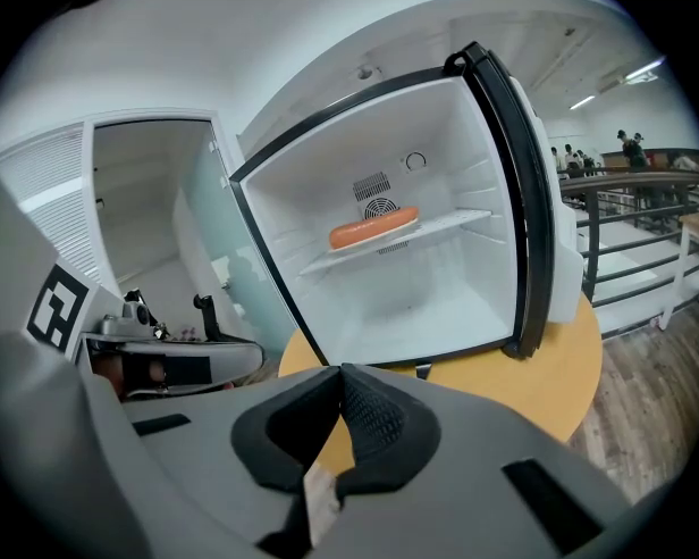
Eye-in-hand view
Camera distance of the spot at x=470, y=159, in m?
Roughly 0.210 m
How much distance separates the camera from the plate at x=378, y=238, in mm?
Roughly 289 mm
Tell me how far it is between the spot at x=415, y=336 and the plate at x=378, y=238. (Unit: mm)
Roughly 221 mm
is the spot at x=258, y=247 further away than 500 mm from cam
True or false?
False
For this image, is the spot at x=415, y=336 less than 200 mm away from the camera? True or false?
False
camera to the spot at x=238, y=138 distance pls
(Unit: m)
Roughly 1.019 m
